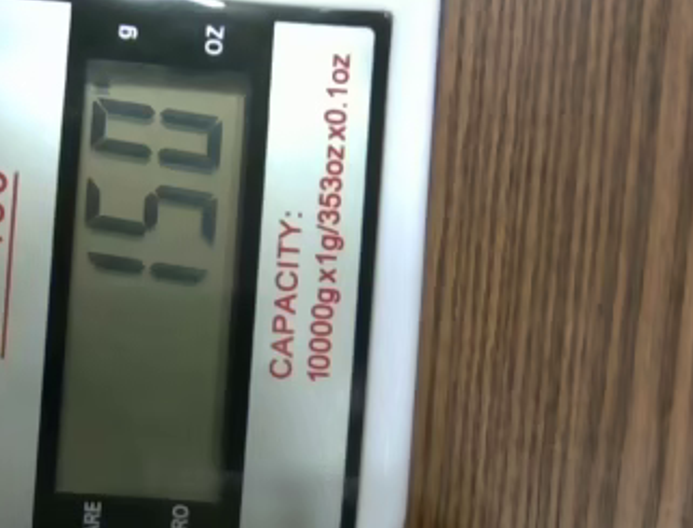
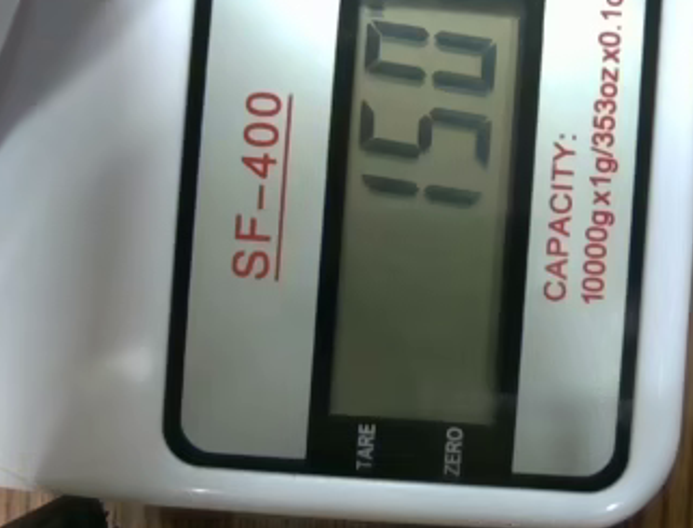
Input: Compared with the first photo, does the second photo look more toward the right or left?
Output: Left.
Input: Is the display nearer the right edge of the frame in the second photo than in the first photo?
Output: Yes.
